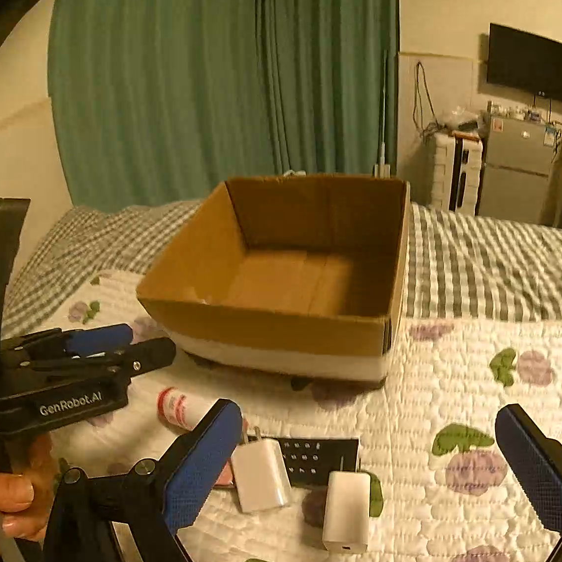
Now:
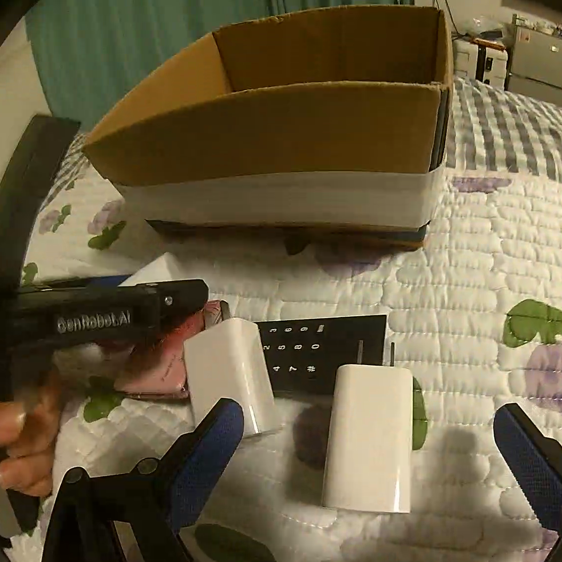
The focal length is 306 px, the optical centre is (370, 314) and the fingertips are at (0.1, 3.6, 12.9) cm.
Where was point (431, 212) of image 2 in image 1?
[387, 368]
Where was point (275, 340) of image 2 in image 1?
[289, 451]
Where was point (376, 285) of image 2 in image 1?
[352, 416]
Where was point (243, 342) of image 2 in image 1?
[271, 454]
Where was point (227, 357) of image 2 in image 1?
[260, 462]
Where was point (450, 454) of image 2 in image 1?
[398, 519]
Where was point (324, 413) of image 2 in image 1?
[321, 496]
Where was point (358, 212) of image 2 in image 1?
[340, 372]
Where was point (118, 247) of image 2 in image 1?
[167, 368]
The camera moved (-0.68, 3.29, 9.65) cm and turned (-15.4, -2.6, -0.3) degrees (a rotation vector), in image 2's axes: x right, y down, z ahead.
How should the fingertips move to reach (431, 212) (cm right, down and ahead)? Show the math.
Match in image 1: (387, 368)
Lens distortion: too large to triangulate
Estimated depth ≈ 15.2 cm
Right of the camera ≈ 3.2 cm
Down from the camera ≈ -5.4 cm
From the fingertips = (right, down, depth) - fingertips = (3.2, -5.4, 15.2) - (0.1, 3.6, 12.9) = (3.1, -9.0, 2.3) cm
Between the fingers? no
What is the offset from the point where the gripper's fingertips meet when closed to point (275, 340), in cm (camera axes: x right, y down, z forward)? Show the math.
Match in image 1: (289, 451)
Lens distortion: too large to triangulate
Estimated depth ≈ 14.7 cm
Right of the camera = (x - centre x) · depth / focal length = (275 - 370) · 14.7 / 306 = -4.6 cm
Down from the camera = (y - centre y) · depth / focal length = (340 - 314) · 14.7 / 306 = 1.2 cm
From the fingertips = (right, down, depth) - fingertips = (-4.6, 1.2, 14.7) - (0.1, 3.6, 12.9) = (-4.7, -2.4, 1.8) cm
Between the fingers? no
